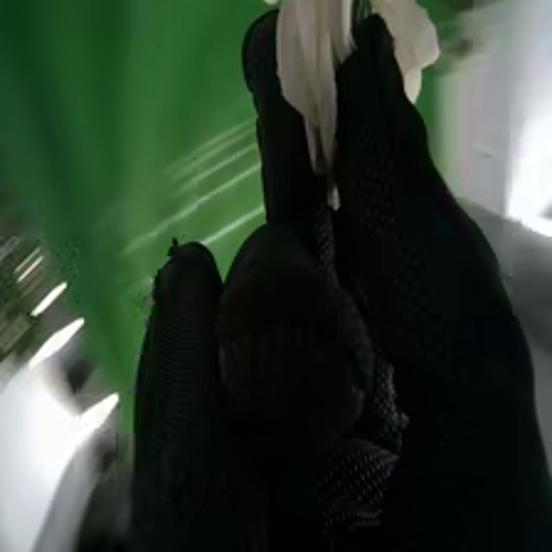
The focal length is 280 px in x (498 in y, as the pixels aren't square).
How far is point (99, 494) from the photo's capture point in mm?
2693

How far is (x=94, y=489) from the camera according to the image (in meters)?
2.78

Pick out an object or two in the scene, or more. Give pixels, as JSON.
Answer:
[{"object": "cream flower", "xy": [309, 67]}]

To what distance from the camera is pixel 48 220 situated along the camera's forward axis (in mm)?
1150
